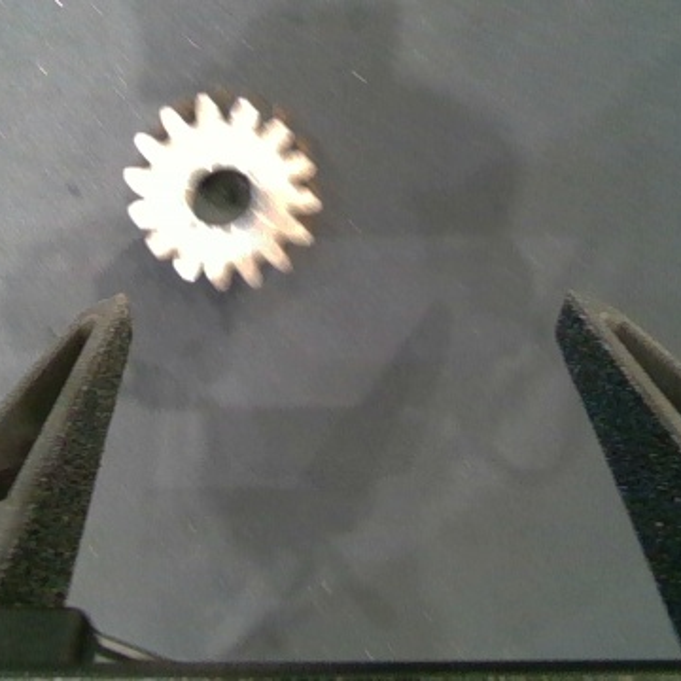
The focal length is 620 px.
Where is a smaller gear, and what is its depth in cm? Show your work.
Pixel: (224, 205)
Endpoints: (159, 256), (286, 129)
Apparent span = sqrt((286 - 159)^2 + (256 - 129)^2) = 180 px
True span: about 4.1 cm
Distance from the camera = focal length * true span / apparent span = 620 * 4.1 / 180 = 14.1 cm
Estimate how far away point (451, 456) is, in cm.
20.0
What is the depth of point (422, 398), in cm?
18.9
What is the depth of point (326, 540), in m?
0.218
